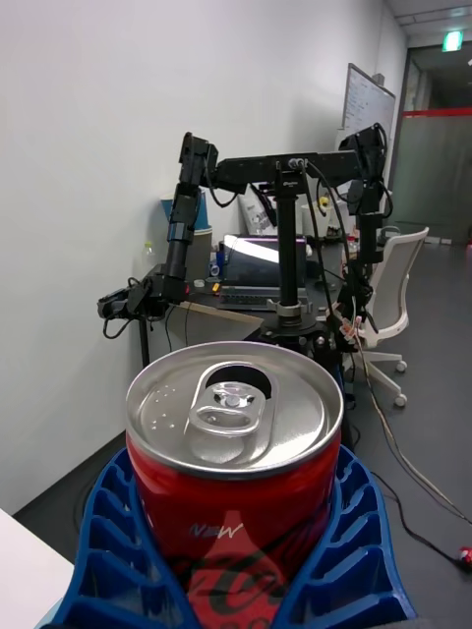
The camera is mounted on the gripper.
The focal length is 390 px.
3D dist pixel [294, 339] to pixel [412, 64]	6.3 m
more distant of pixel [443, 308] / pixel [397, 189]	Pixel [397, 189]
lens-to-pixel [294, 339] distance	0.7 m
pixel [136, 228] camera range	1.6 m
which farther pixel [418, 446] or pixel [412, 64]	Pixel [412, 64]
